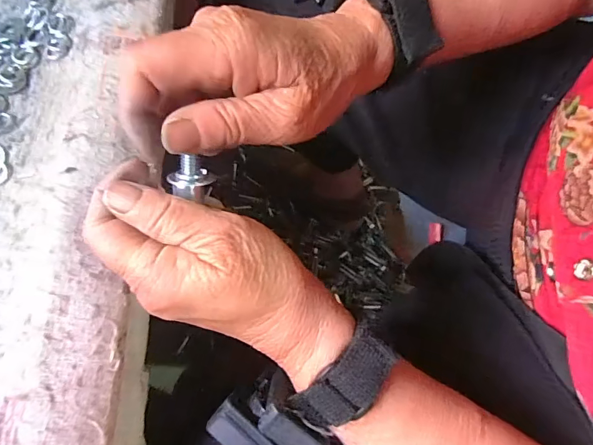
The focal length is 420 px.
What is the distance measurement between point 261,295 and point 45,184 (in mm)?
144

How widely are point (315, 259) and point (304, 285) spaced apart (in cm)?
47.8

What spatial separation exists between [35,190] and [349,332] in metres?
0.187

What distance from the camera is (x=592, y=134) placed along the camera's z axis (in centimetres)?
23.0

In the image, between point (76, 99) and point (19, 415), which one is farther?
point (76, 99)

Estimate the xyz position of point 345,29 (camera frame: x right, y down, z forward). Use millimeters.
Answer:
(23, -92, 201)

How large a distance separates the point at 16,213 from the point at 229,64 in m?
0.154

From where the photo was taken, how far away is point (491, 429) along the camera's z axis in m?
0.212

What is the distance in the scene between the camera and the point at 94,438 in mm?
200

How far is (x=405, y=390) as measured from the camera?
0.645ft

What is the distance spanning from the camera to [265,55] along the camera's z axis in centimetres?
16.6

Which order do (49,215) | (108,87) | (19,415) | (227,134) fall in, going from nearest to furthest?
(227,134), (19,415), (49,215), (108,87)

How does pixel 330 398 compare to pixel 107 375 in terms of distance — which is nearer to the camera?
pixel 330 398

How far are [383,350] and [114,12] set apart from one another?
256 mm

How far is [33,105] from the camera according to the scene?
252 millimetres

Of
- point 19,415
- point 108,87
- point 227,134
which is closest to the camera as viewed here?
point 227,134

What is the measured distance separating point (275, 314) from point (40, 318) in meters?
0.122

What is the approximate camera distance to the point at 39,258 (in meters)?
0.217

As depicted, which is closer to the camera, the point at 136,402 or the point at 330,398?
the point at 330,398

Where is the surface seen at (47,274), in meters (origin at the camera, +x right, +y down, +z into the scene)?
(-0.128, 0.027, 0.215)

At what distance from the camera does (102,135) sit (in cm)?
23.9

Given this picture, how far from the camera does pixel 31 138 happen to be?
245mm

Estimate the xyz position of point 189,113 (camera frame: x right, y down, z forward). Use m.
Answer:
(-0.043, -0.043, 0.167)
